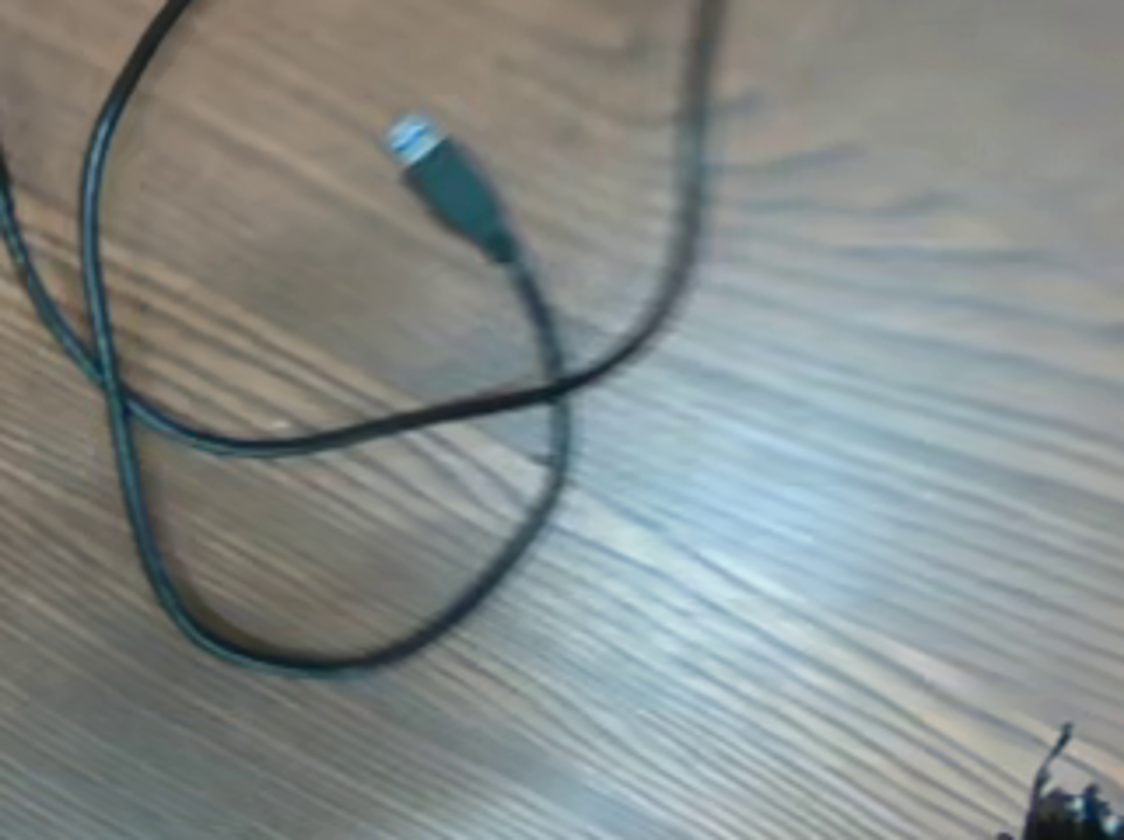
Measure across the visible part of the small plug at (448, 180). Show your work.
Real size ~ 4.9 cm
Edge pixels: (394, 126), (521, 253)
Apparent size = sqrt((521 - 394)**2 + (253 - 126)**2) = 180 px
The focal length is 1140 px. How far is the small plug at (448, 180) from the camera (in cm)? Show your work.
Distance = focal length * real size / apparent size = 1140 * 4.9 / 180 = 31.0 cm
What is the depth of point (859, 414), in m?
0.315
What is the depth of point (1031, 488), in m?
0.317
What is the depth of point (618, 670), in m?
0.308
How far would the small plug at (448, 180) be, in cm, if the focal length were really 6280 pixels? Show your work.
Distance = focal length * real size / apparent size = 6280 * 4.9 / 180 = 171.0 cm
